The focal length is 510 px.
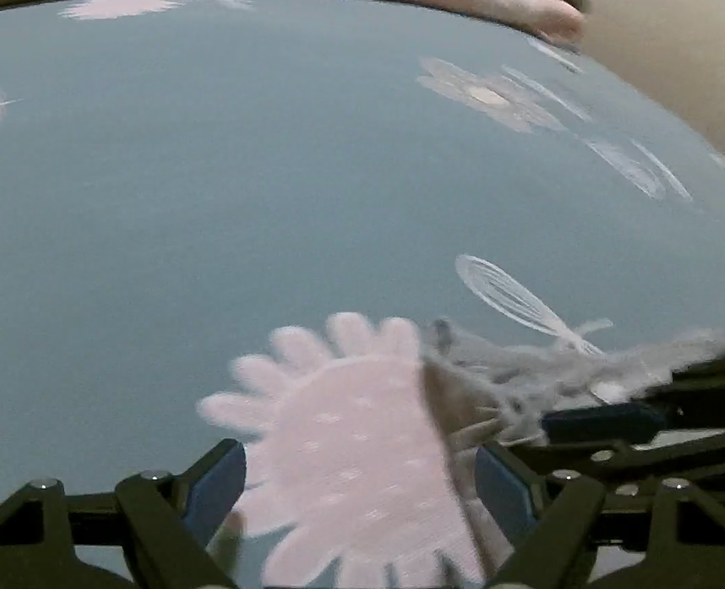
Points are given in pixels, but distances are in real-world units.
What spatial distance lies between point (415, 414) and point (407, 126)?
28.3cm

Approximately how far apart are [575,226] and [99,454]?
1.196ft

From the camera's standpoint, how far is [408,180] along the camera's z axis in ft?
1.162

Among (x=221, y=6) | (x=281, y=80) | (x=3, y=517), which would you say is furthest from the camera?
(x=221, y=6)

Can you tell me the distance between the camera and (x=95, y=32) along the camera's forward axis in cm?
43.3

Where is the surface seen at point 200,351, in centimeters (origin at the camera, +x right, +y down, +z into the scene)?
(-7.0, 2.4, 21.0)

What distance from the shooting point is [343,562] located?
0.539 ft

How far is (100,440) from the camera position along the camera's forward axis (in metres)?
0.169

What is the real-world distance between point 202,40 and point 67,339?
38.9 cm

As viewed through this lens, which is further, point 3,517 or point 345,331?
point 345,331

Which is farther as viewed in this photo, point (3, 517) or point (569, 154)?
point (569, 154)

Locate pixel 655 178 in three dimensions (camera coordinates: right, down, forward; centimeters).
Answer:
(36.2, -15.0, 54.7)

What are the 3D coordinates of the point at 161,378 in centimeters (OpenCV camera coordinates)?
(-8.3, 3.4, 19.6)

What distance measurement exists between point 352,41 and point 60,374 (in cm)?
52.2

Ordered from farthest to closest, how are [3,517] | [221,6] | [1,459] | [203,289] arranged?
[221,6] > [203,289] > [1,459] > [3,517]

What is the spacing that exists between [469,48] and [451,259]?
1.752ft

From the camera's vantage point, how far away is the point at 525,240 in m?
0.344

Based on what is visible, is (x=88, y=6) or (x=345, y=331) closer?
(x=345, y=331)

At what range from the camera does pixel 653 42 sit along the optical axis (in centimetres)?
134.5

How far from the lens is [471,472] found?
0.651ft

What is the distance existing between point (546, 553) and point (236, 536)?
128 millimetres

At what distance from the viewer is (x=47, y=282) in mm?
210

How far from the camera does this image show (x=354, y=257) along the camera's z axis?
279 millimetres
